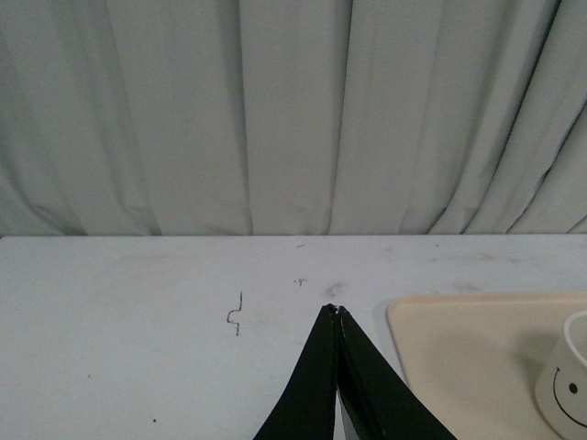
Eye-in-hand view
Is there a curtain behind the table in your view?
Yes, there is.
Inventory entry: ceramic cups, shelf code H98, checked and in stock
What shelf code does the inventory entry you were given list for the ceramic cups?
H98
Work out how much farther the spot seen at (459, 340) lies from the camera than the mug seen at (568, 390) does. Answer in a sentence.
It's 10.8 cm deeper.
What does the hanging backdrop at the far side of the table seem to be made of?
Fabric
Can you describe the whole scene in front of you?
A white tabletop with a few dark marks stretches toward pleated grey curtains. On the right, a white cup with a small black drawing on it sits on a flat beige tray or board. A dark, pointed gripper reaches in from the bottom of the view.
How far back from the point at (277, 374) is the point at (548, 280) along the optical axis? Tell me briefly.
Something like 12.4 cm.
